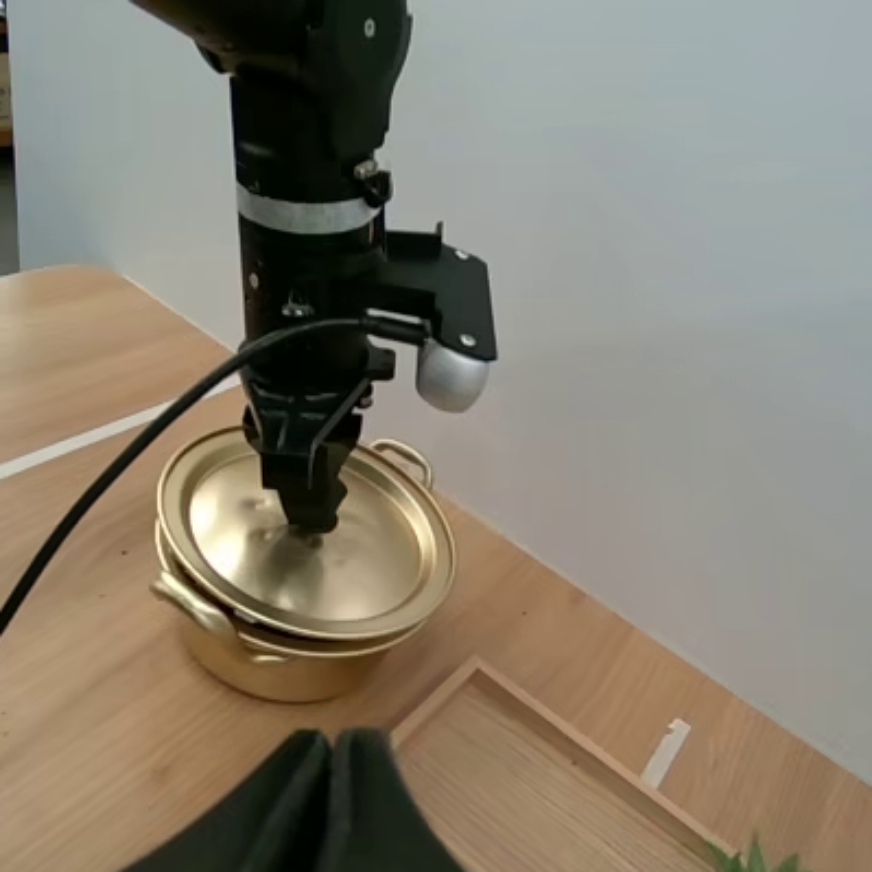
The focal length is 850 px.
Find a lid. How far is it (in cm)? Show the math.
Location: (372, 578)
Endpoints: (161, 517), (453, 559)
Apparent size = sqrt((453 - 161)^2 + (559 - 517)^2) = 295 px
True size ≈ 16.8 cm
Depth = focal length * true size / apparent size = 850 * 16.8 / 295 = 48.4 cm
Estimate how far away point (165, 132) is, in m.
0.696
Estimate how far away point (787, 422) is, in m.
0.509
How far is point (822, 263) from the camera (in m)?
0.463
